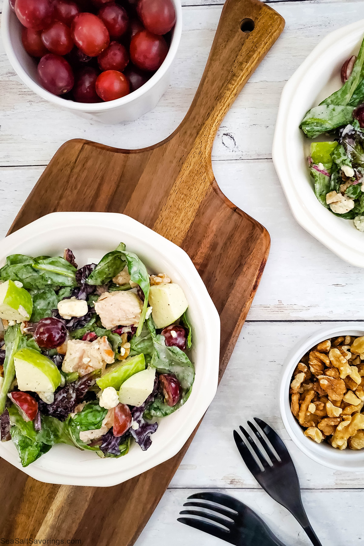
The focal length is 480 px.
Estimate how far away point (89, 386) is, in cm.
30.2
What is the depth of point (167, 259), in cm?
30.8
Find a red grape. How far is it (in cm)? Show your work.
Position in the image: (90, 34)
Opposite edges: (79, 13), (100, 52)
Size in pixels = √((100 - 79)² + (52 - 13)²) = 44 px
Real size ≈ 2.7 cm
Depth = focal length · real size / size in pixels = 480 · 2.7 / 44 = 29.5 cm
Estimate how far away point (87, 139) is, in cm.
35.8
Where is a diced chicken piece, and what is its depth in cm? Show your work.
Position in the image: (87, 355)
Opposite edges: (62, 362), (112, 349)
Size in pixels = √((112 - 62)² + (362 - 349)²) = 52 px
Real size ≈ 3.2 cm
Depth = focal length · real size / size in pixels = 480 · 3.2 / 52 = 29.5 cm
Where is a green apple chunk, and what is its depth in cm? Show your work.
Position in the image: (121, 372)
Opposite edges: (98, 385), (144, 358)
Size in pixels = √((144 - 98)² + (385 - 358)²) = 53 px
Real size ≈ 3.2 cm
Depth = focal length · real size / size in pixels = 480 · 3.2 / 53 = 29.0 cm
